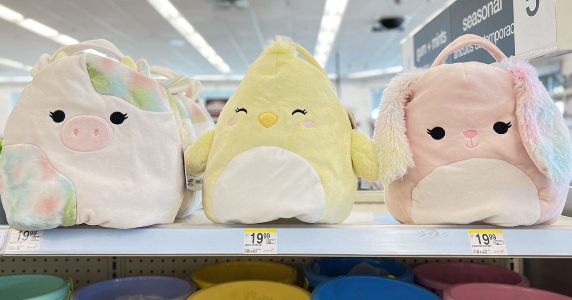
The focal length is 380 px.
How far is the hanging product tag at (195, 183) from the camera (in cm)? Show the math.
Endpoints: (194, 174), (194, 191)
Real size ≈ 3.4 cm
Size in pixels = 191 - 174 = 17 px
Distance from the camera = focal length · real size / size in pixels = 380 · 3.4 / 17 = 76.0 cm
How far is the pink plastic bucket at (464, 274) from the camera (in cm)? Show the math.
Endpoints: (416, 283), (522, 274)
Real size ≈ 25.1 cm
Size in pixels = √((522 - 416)² + (283 - 274)²) = 106 px
Distance from the camera = focal length · real size / size in pixels = 380 · 25.1 / 106 = 90.0 cm
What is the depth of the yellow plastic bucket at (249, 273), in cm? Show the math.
Endpoints: (191, 277), (297, 271)
Real size ≈ 25.5 cm
Size in pixels = √((297 - 191)² + (277 - 271)²) = 106 px
Distance from the camera = focal length · real size / size in pixels = 380 · 25.5 / 106 = 91.4 cm
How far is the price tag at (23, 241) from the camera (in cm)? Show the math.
Endpoints: (5, 238), (41, 241)
Real size ≈ 5.8 cm
Size in pixels = √((41 - 5)² + (241 - 238)²) = 36 px
Distance from the camera = focal length · real size / size in pixels = 380 · 5.8 / 36 = 61.2 cm
